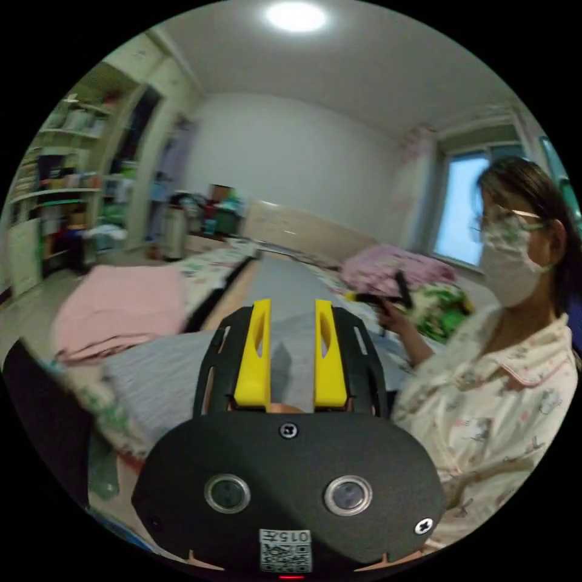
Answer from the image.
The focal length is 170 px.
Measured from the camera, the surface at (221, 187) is 7.4 ft away.
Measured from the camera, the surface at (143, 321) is 0.9 ft away.
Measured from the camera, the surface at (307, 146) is 7.2 ft away.
